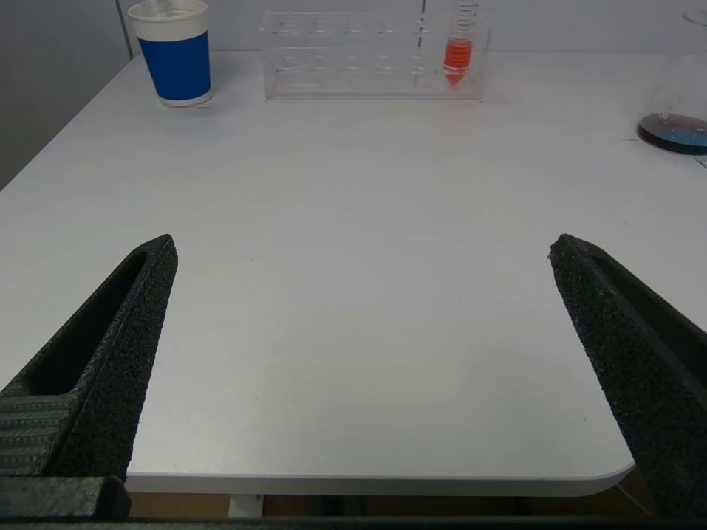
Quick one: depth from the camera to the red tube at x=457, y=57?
0.508 metres

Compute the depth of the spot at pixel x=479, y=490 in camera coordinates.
0.214 metres

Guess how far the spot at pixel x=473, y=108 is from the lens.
0.515 metres

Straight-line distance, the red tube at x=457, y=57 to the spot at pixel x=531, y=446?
0.416 metres

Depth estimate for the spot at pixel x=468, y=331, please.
0.277 metres

